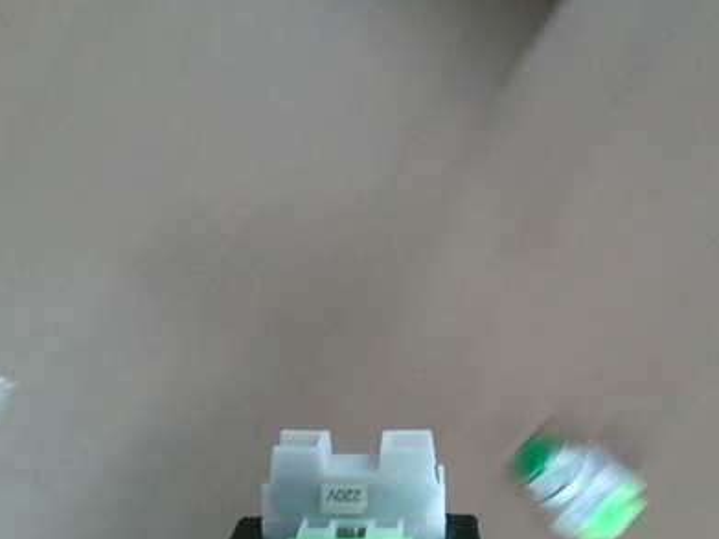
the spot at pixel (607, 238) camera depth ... 361 mm
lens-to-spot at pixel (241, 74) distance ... 329 mm
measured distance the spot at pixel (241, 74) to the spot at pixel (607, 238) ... 198 mm
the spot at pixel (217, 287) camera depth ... 347 mm
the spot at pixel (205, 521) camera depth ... 368 mm
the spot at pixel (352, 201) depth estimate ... 345 mm
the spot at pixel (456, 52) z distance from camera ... 336 mm
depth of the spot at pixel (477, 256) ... 356 mm
